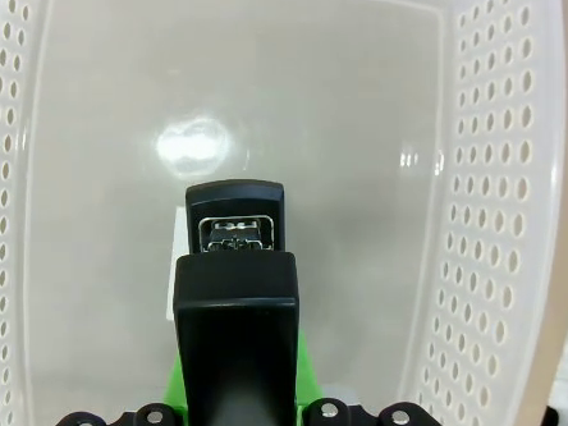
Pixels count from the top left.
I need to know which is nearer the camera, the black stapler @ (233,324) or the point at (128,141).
The black stapler @ (233,324).

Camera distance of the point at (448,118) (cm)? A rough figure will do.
19 cm from the camera.

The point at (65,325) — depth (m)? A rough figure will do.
0.19 m or so.

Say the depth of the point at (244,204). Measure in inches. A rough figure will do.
About 5 in.

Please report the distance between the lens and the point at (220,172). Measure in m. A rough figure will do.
Maybe 0.19 m.

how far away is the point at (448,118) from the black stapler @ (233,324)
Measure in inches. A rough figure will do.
About 6 in apart.

